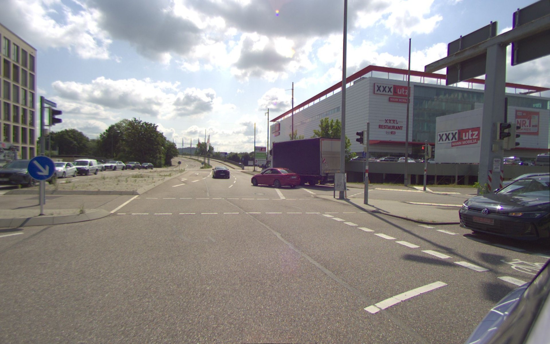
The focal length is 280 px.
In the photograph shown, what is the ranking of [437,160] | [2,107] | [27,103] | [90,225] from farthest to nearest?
[27,103], [2,107], [437,160], [90,225]

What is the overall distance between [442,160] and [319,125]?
14.9 m

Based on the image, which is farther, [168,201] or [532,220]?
[168,201]

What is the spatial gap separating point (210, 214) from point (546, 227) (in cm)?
794

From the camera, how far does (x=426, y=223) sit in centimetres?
923

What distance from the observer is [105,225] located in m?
7.02

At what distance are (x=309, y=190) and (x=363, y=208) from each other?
25.4 ft

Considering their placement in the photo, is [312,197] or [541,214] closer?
[541,214]

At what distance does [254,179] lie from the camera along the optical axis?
22.5 meters

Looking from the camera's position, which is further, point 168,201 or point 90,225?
point 168,201

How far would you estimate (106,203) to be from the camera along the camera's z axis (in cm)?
1033

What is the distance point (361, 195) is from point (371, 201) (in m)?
3.03

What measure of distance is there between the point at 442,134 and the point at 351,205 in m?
19.8

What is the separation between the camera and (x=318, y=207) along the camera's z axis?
11.2 meters

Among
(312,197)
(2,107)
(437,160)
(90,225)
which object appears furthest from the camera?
(2,107)

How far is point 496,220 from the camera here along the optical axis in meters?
6.00

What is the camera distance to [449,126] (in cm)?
2571

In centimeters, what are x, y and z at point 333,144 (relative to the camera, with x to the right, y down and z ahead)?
(486, -178, 2206)

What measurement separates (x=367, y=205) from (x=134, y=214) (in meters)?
8.75

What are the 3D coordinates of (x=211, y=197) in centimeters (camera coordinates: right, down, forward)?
(-283, 130, 1353)

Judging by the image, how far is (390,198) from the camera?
1475 centimetres

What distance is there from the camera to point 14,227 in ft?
21.1

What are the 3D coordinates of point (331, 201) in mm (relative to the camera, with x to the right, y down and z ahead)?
(2753, 1471, 13100)
